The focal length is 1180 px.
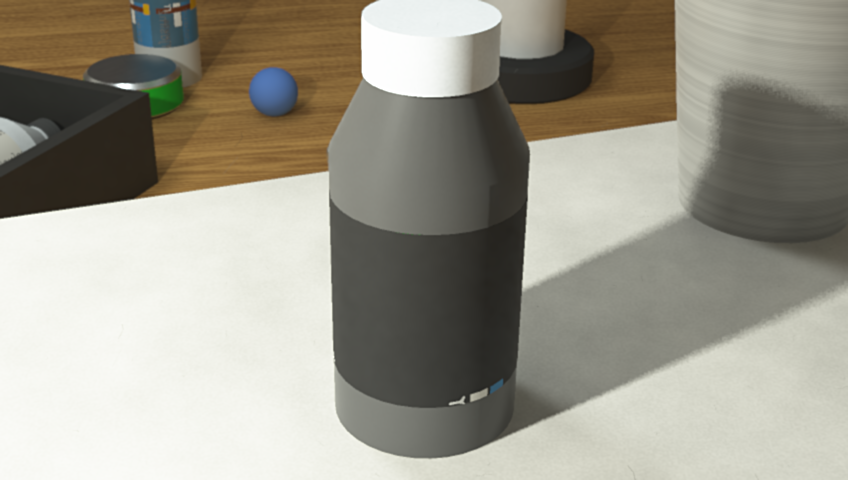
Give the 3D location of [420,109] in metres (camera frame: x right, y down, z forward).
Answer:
(-0.001, -0.027, 0.248)

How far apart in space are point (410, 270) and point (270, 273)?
110 millimetres

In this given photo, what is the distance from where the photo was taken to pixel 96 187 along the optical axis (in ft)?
2.78

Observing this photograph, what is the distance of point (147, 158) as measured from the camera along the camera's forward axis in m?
0.90

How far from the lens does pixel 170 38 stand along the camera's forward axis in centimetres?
107.4

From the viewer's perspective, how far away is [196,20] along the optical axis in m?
1.09

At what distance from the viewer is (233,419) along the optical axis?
11.59 inches

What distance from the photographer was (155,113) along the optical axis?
3.366 ft

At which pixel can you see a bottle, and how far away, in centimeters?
(427, 233), 25.3 centimeters

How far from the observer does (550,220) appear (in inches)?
15.42

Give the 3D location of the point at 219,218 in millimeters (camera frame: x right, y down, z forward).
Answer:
(-68, -7, 389)

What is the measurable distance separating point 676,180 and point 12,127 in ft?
1.91

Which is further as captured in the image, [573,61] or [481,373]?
[573,61]

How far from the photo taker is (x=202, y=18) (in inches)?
50.43

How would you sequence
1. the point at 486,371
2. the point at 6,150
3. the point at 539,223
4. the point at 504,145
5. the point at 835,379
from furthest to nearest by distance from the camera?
the point at 6,150
the point at 539,223
the point at 835,379
the point at 486,371
the point at 504,145

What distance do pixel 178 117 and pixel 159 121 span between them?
0.02 m

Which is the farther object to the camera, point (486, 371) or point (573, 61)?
point (573, 61)

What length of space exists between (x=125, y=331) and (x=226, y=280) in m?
0.04
